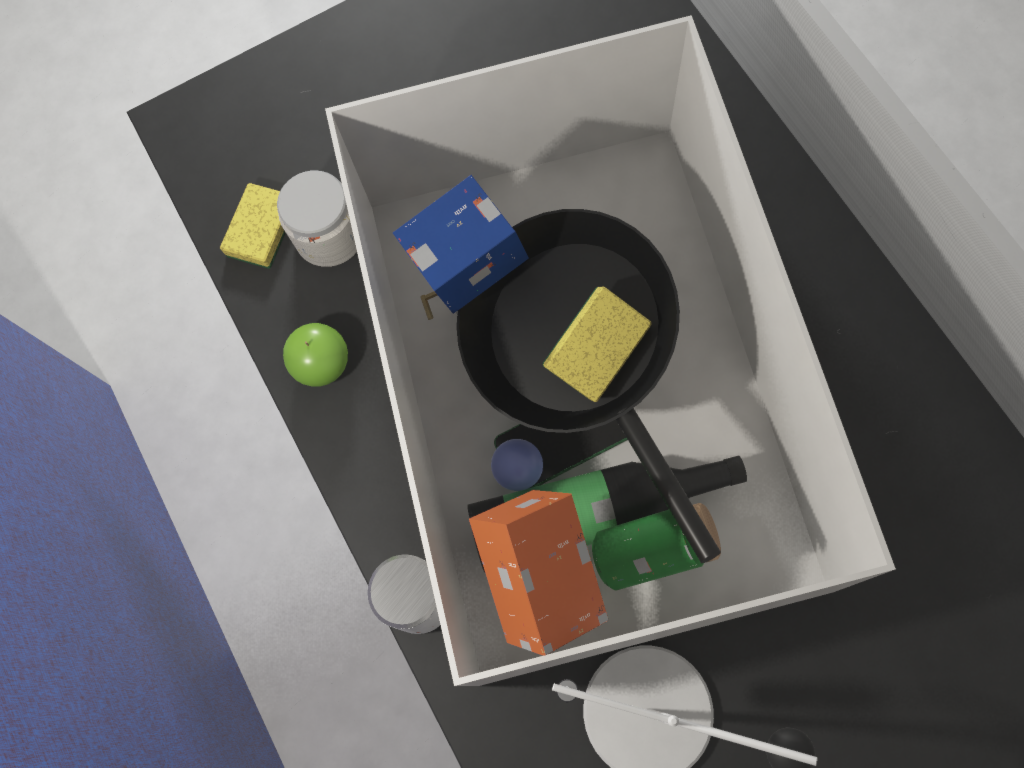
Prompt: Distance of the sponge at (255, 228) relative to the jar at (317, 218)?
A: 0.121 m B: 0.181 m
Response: A

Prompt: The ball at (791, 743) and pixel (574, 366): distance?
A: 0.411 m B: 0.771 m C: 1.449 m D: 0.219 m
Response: A

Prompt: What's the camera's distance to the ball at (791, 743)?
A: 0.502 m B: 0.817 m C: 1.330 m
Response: B

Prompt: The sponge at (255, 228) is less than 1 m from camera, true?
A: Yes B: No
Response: B

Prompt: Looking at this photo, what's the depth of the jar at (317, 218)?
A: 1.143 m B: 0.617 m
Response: A

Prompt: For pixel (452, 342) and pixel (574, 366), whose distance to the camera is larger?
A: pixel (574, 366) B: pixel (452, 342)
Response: B

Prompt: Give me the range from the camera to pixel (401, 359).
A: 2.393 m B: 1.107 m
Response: B

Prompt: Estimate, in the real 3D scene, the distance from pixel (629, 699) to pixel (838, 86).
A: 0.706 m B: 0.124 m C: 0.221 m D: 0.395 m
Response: A

